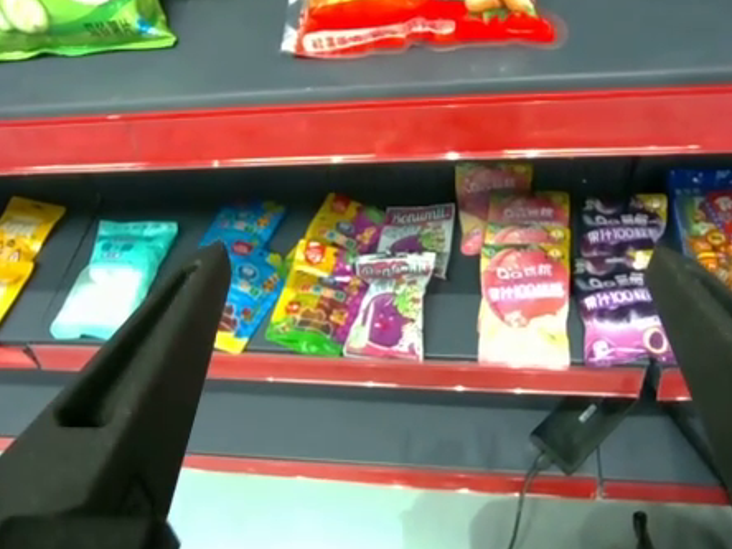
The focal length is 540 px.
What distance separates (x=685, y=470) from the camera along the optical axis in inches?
35.85

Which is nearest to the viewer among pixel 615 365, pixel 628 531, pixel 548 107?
pixel 548 107

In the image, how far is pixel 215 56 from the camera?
41.0cm

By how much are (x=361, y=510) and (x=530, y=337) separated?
57.3 centimetres

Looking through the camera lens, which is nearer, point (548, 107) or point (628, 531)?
point (548, 107)

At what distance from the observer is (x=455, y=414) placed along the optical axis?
102.0 centimetres

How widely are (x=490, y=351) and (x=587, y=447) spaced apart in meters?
0.407

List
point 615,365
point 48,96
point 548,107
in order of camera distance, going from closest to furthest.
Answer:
1. point 548,107
2. point 48,96
3. point 615,365

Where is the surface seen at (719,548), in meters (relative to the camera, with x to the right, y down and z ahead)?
(0.618, 0.477, 0.883)

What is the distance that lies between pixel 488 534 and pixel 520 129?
861mm

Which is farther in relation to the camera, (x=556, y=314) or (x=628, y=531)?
(x=628, y=531)

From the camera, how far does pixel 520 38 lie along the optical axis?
352 millimetres

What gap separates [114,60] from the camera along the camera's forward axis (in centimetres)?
44.1

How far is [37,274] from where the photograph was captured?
92.2cm

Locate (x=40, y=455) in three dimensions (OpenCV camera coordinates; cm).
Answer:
(-4.4, 2.5, 7.6)

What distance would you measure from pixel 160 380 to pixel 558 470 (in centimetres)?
98.3

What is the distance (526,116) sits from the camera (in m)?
0.332

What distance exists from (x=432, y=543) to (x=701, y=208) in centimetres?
73.3

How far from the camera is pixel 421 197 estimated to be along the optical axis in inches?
32.96

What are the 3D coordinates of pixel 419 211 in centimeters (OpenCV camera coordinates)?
(8.2, -9.1, 80.5)

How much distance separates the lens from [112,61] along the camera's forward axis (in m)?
0.439

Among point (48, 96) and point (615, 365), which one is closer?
point (48, 96)

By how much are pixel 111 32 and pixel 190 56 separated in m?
0.071
